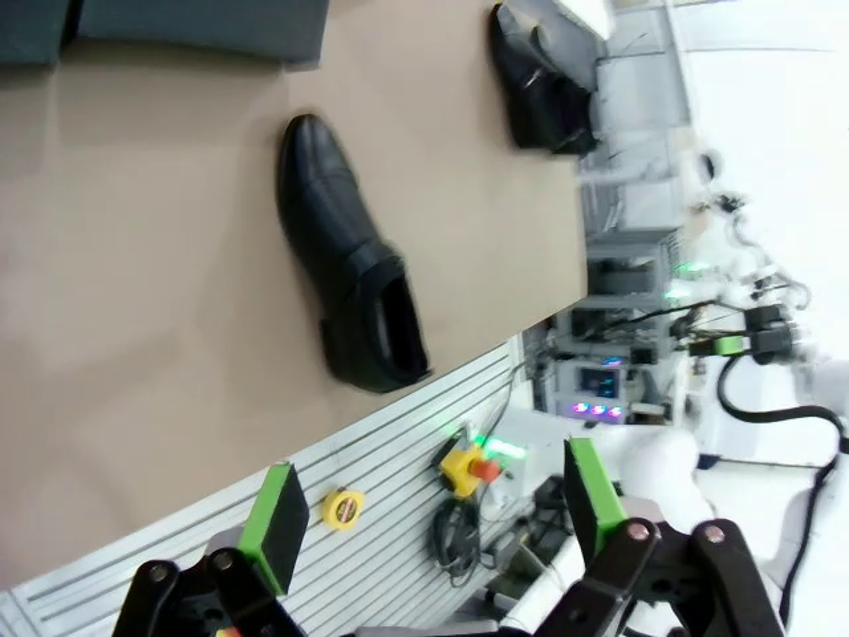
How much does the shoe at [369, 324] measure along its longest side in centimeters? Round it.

26 centimetres

